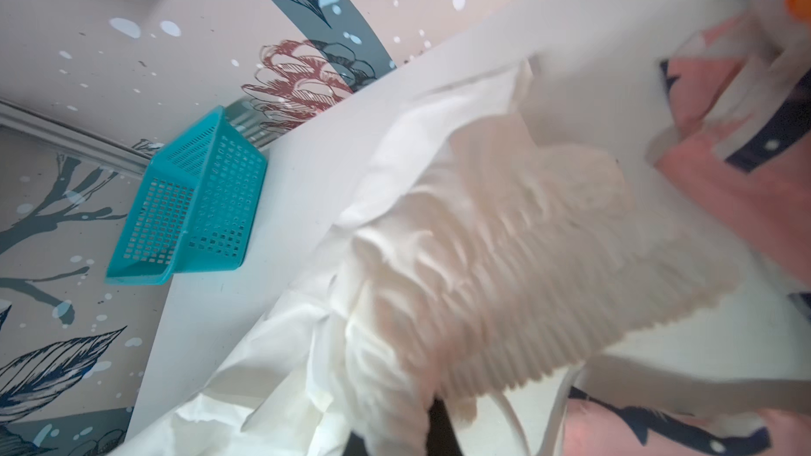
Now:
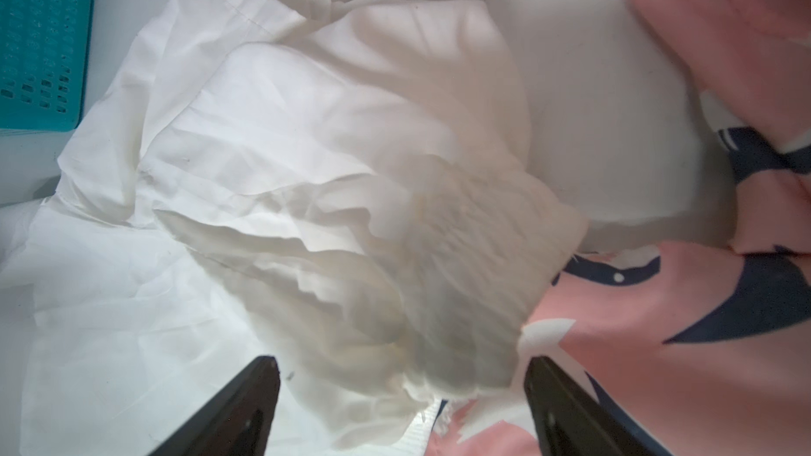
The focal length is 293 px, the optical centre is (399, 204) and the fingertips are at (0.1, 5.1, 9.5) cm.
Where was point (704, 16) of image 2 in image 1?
[736, 194]
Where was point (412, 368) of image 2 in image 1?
out of view
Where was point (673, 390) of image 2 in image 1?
out of view
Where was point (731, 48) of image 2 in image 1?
[774, 221]
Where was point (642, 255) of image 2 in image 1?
[743, 423]
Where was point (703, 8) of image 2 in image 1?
[733, 187]
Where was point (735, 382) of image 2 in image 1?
out of view
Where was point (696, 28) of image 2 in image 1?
[732, 203]
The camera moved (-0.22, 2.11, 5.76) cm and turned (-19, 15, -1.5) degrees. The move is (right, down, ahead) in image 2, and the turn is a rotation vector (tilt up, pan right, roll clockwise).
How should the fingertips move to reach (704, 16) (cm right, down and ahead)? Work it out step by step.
In image 1: (736, 194)
Lens distortion: small, but non-square pixels can throw off triangulation
Depth ≈ 13.8 cm
Right of the camera ≈ 14.4 cm
Down from the camera ≈ -8.3 cm
Offset = (right, down, depth) - fingertips = (14.4, -8.3, 13.8) - (0.1, 5.1, 9.5) = (14.3, -13.4, 4.3) cm
If I closed now, would that point be between the fingertips? no
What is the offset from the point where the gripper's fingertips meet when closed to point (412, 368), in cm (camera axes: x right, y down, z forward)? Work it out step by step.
In image 1: out of view, so can't triangulate
Depth ≈ 11.6 cm
Right of the camera ≈ 0.5 cm
Down from the camera ≈ 6.1 cm
Offset = (right, down, depth) - fingertips = (0.5, 6.1, 11.6) - (0.1, 5.1, 9.5) = (0.4, 1.0, 2.1) cm
If I closed now, would that point be between the fingertips? no
